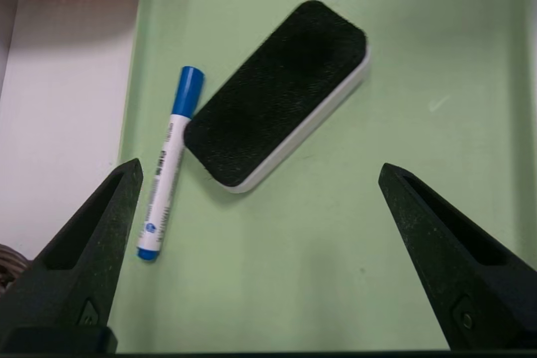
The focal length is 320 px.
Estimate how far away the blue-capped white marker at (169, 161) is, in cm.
23.1
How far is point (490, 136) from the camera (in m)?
0.184
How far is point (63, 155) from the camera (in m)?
0.286
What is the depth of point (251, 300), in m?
0.211
